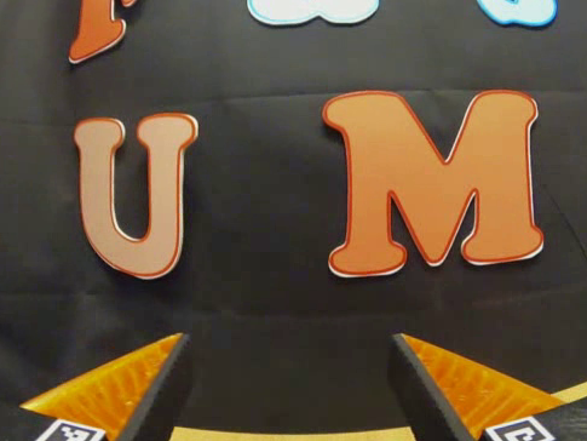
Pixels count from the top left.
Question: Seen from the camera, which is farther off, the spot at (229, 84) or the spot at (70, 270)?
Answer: The spot at (70, 270)

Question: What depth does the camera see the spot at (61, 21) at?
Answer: 70.4 cm

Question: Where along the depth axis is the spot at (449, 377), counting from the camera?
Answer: 11.5 cm

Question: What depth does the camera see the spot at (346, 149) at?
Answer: 58.9 cm

